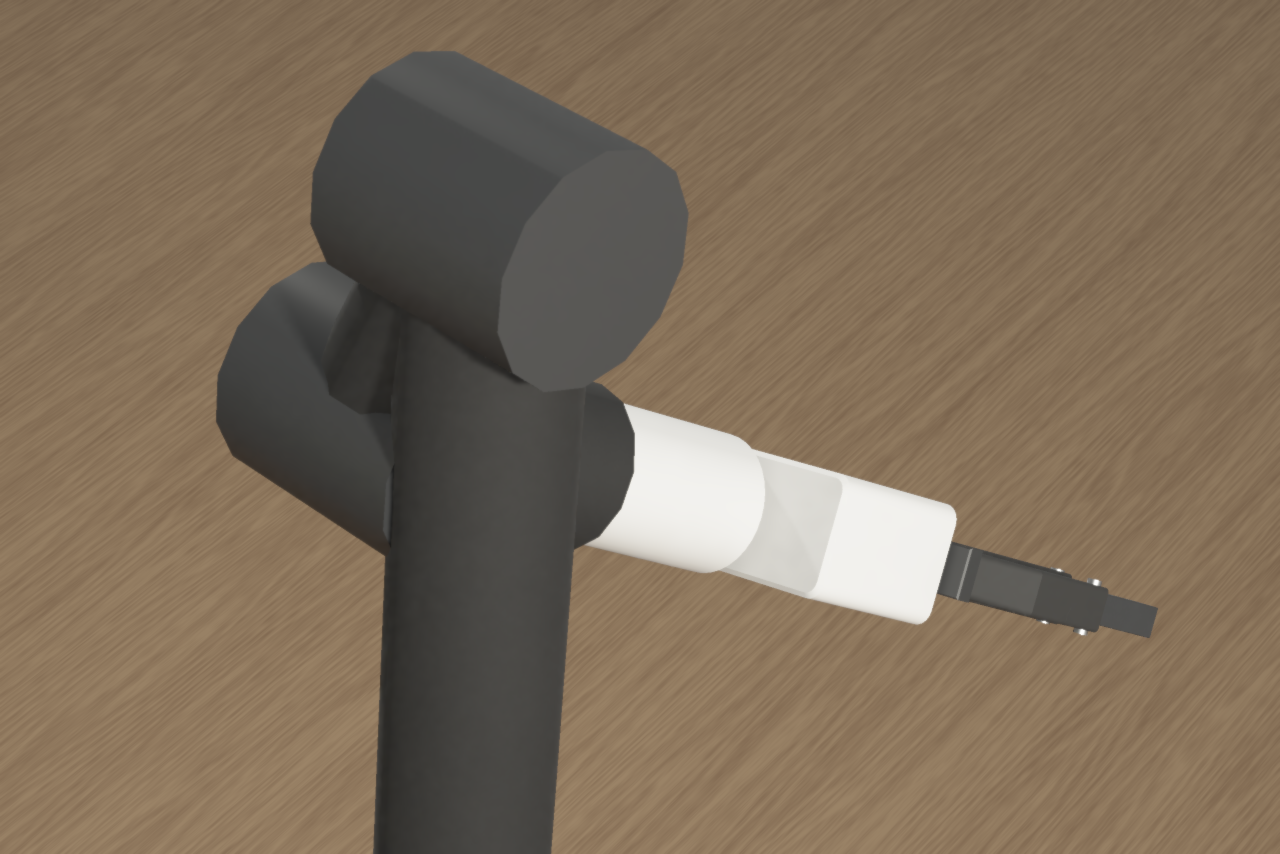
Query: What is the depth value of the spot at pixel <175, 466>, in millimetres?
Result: 2794 mm
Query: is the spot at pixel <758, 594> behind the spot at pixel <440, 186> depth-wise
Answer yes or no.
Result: yes
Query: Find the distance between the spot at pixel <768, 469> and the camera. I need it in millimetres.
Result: 967 mm
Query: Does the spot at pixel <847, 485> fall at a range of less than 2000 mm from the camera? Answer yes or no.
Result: yes
